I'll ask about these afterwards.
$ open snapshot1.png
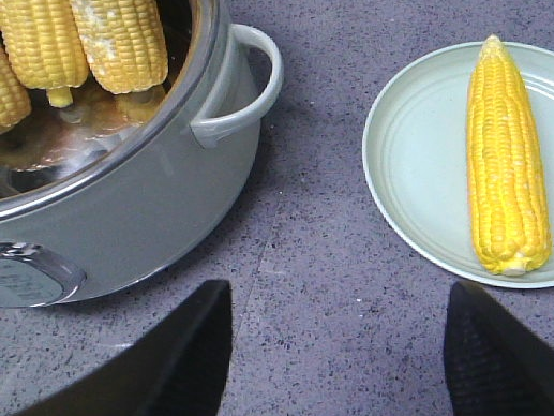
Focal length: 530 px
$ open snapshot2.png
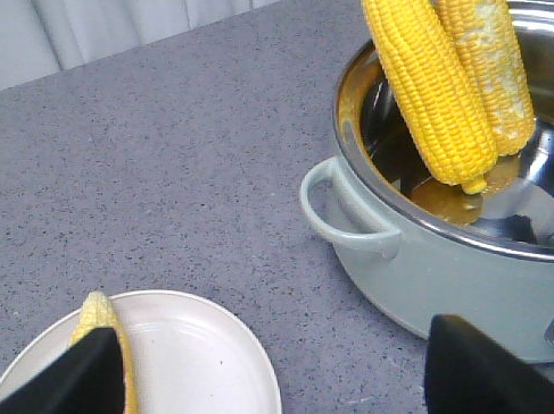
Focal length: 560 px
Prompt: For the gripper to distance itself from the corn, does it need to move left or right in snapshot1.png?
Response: left

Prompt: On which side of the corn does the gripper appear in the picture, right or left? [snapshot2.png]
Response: left

